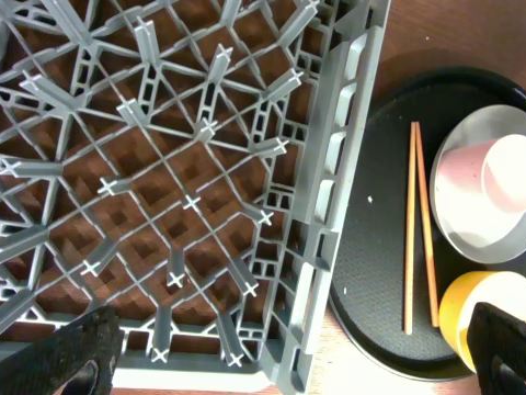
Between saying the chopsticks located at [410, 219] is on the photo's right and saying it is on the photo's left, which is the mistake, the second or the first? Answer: The second
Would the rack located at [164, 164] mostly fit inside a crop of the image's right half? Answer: No
